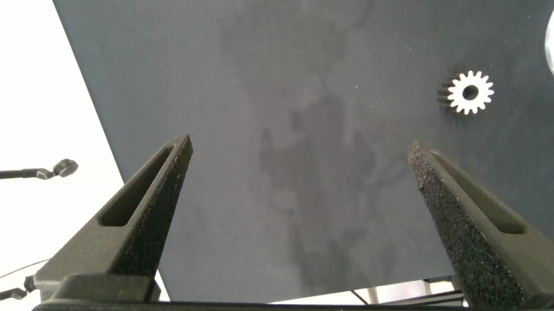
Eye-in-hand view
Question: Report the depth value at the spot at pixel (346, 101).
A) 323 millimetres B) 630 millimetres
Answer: A

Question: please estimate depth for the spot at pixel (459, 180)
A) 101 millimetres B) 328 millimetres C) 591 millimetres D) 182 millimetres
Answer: A

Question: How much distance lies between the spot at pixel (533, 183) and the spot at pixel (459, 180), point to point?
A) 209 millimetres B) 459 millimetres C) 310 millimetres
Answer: C

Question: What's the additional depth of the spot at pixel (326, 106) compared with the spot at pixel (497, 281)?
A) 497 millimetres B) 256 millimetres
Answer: B

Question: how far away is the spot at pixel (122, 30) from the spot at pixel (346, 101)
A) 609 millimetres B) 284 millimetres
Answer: B

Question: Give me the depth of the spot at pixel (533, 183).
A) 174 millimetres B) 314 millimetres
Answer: B

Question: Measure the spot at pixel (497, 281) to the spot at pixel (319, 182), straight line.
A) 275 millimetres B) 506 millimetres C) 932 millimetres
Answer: A

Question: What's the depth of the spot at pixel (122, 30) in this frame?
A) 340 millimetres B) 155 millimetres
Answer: A

